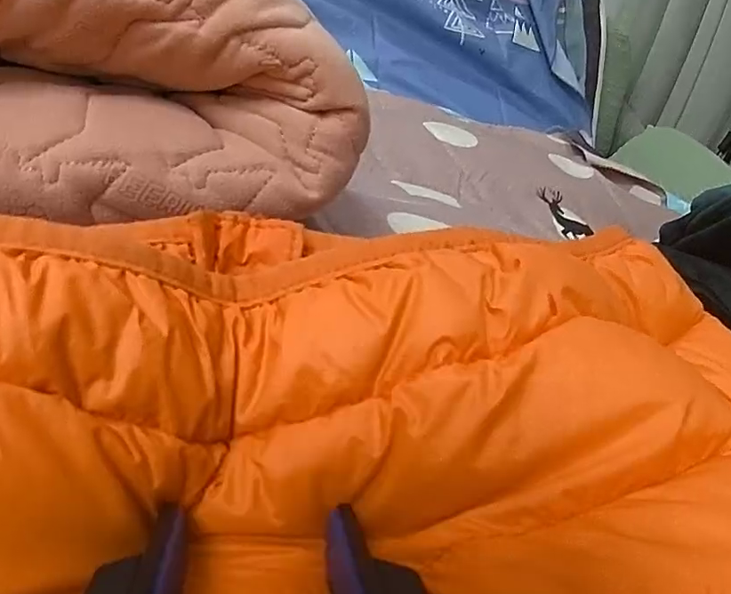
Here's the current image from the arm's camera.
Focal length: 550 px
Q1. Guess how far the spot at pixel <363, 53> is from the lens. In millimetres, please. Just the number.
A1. 890

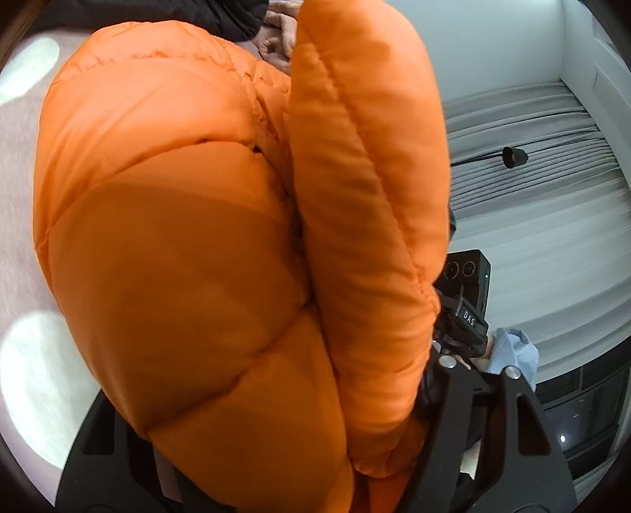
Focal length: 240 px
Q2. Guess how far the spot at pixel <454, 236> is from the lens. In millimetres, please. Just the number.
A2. 1259

